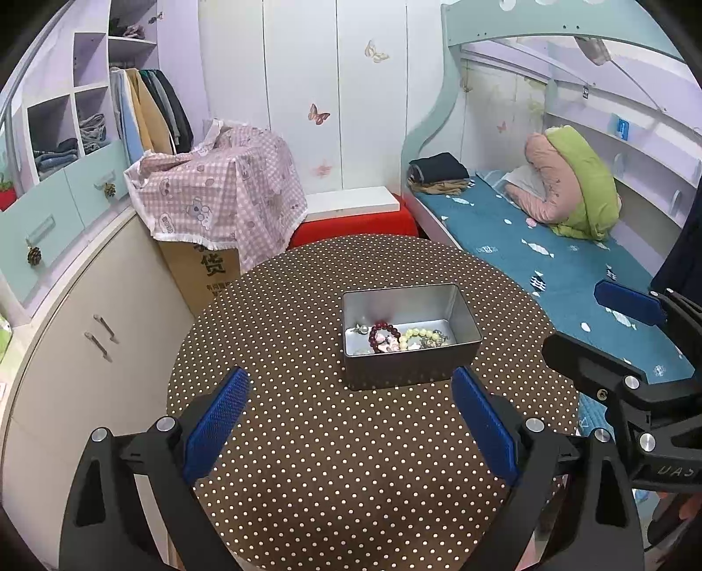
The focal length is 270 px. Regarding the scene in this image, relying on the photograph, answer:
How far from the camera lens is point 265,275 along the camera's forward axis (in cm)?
47.2

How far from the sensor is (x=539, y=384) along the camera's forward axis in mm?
271

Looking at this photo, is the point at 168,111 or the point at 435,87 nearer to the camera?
the point at 168,111

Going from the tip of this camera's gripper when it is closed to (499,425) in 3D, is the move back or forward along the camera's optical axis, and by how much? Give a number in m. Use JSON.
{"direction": "back", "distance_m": 0.060}

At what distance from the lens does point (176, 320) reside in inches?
39.44

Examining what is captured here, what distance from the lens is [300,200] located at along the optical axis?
4.541 feet

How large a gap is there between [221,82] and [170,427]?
1.69 metres

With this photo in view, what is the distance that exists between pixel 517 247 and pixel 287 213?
1106 mm

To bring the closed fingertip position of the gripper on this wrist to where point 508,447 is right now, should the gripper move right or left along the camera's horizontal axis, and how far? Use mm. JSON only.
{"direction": "right", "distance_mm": 47}

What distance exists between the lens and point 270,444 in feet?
0.82

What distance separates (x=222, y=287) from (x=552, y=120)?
234.3 cm

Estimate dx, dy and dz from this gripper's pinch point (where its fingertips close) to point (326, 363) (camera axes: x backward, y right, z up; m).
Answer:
(-0.198, -0.032, -0.051)

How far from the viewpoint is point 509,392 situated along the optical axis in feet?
0.89

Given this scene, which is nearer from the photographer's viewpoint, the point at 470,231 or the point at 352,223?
the point at 470,231

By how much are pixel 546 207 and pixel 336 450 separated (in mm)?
1476

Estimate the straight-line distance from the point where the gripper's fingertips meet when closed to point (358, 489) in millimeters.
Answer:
173

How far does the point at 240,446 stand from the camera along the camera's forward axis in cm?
24.5

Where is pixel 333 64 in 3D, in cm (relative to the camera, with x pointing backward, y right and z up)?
(-109.8, -10.3, 126.6)

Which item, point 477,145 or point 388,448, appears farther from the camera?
point 477,145

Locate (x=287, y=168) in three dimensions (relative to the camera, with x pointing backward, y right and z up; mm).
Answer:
(-1304, -344, 668)

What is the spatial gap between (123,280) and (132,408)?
426 mm

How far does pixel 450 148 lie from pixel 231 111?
137.4cm

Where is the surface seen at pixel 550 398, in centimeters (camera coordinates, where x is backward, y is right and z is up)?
(-25.3, 24.8, -12.9)

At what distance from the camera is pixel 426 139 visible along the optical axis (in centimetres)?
144.6

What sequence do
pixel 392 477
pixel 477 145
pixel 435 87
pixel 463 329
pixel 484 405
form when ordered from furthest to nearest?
pixel 477 145 → pixel 435 87 → pixel 463 329 → pixel 392 477 → pixel 484 405

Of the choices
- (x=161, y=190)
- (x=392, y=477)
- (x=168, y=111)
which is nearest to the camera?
(x=392, y=477)

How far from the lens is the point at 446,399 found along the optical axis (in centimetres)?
28.0
